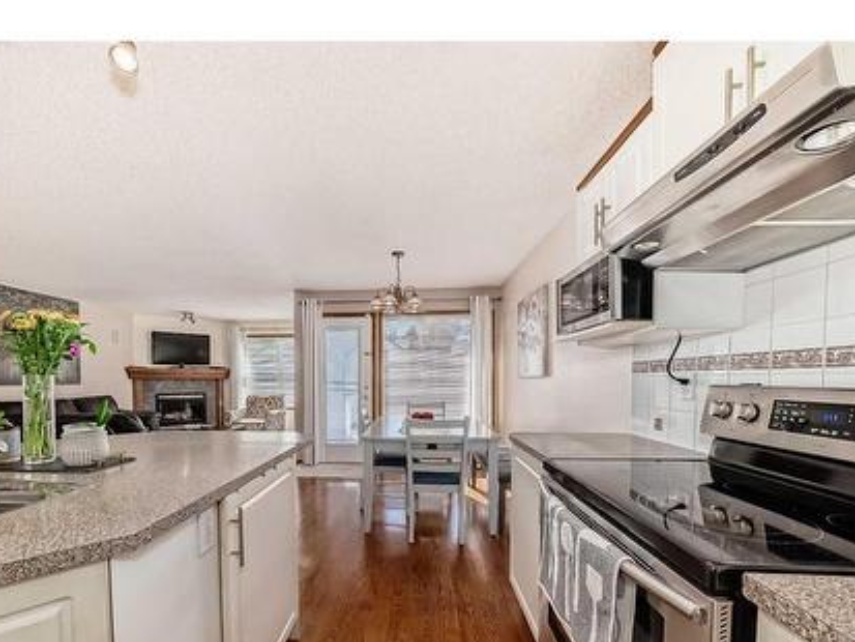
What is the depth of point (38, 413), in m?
1.372
